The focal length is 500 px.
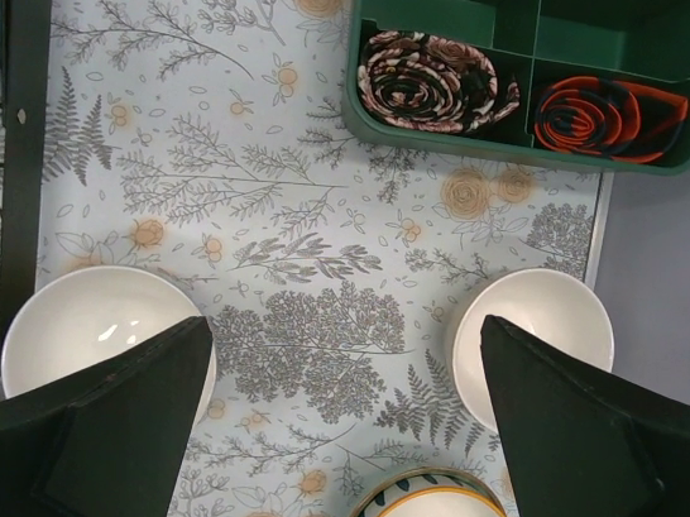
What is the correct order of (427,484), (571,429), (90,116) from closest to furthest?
1. (571,429)
2. (427,484)
3. (90,116)

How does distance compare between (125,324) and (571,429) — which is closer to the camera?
(571,429)

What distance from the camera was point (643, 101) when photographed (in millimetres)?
332

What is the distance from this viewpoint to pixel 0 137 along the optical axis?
32.4 cm

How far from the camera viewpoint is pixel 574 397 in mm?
86

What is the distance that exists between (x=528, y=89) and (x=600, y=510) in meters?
0.28

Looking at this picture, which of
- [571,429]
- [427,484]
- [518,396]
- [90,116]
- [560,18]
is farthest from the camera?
[560,18]

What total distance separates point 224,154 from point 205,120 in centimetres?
2.6

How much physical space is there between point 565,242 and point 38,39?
1.281ft

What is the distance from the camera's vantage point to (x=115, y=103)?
0.34 m

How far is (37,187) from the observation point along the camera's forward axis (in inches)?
11.98

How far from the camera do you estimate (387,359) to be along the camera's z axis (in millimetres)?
378

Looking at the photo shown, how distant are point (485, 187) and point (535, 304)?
3.78 inches

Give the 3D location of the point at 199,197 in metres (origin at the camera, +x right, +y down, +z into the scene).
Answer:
(-0.102, -0.042, 0.348)

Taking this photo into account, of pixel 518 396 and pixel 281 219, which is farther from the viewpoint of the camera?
pixel 281 219

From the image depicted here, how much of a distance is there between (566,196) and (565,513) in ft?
1.13

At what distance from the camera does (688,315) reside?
345mm

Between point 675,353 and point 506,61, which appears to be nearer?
point 506,61

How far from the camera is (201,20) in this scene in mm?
340

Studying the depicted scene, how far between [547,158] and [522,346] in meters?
0.22

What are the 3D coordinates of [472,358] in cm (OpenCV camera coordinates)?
(9.8, 7.7, 38.3)

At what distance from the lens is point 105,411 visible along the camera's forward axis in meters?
0.09

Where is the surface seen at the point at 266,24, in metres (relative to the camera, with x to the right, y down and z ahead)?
(-0.055, -0.163, 0.347)
